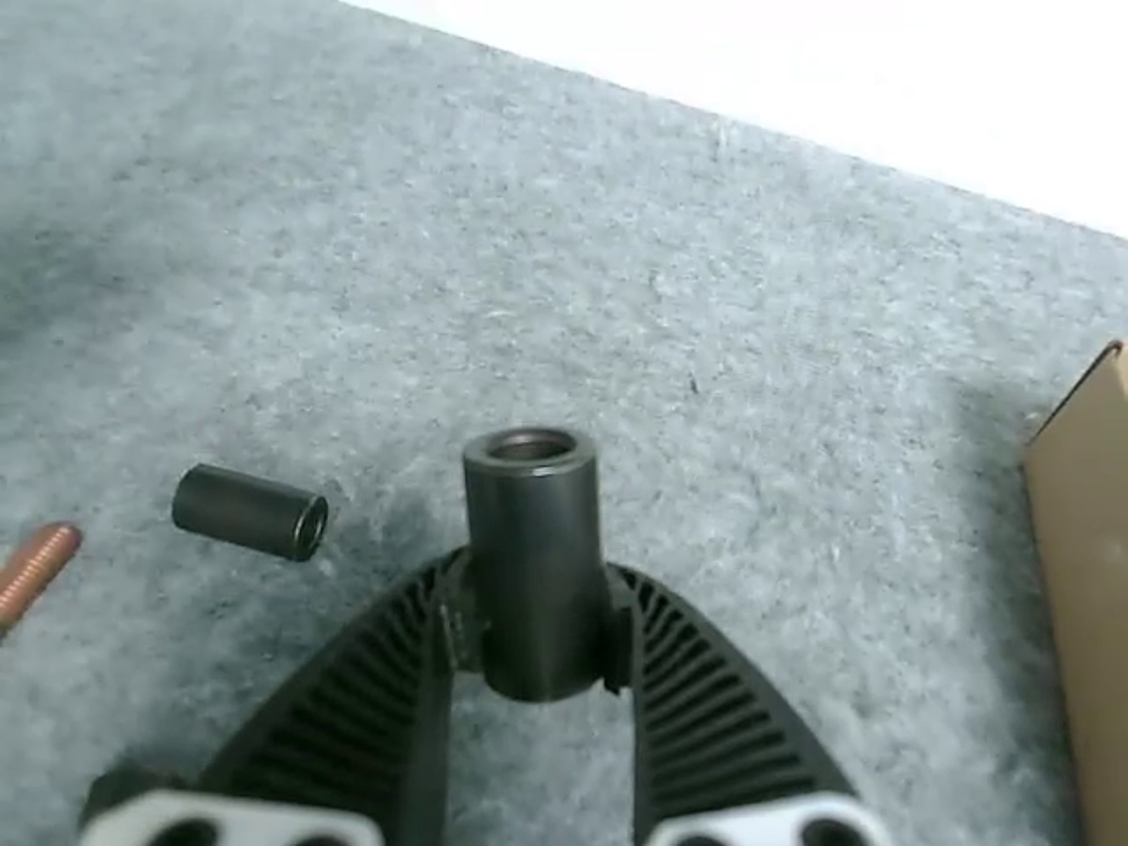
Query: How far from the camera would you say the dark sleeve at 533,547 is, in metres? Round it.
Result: The dark sleeve at 533,547 sits about 0.11 m away.
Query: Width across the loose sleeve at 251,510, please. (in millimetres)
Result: roughly 17 mm
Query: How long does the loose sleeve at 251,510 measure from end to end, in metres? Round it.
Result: Approximately 0.04 m.
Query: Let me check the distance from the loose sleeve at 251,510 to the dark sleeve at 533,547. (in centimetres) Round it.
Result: It's about 12 cm.
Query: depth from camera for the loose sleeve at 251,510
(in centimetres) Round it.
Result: Looks like 20 cm.
